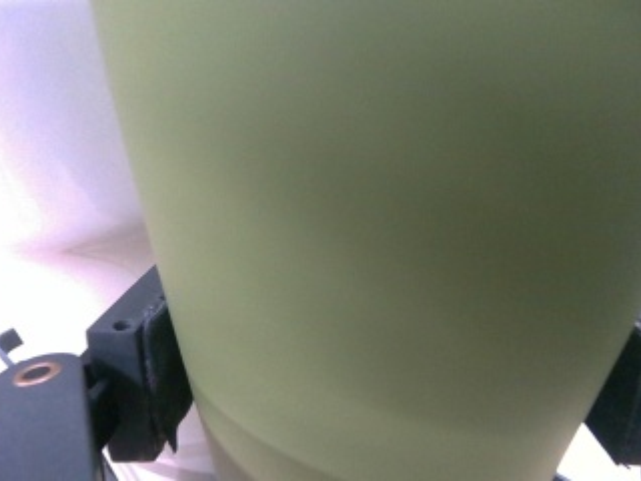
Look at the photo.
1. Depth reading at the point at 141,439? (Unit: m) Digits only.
0.072
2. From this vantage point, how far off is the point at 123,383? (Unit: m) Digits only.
0.069
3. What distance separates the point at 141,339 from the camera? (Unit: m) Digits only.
0.069
